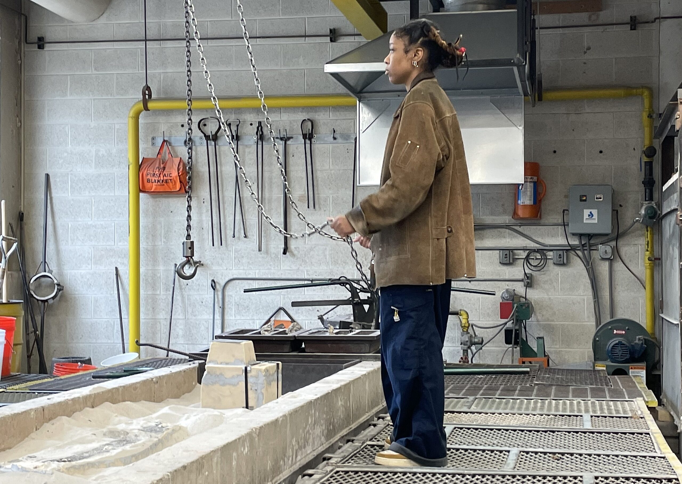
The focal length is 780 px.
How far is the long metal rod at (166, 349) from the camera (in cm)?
431.2
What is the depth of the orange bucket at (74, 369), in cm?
510.9
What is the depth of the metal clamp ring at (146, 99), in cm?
659.0
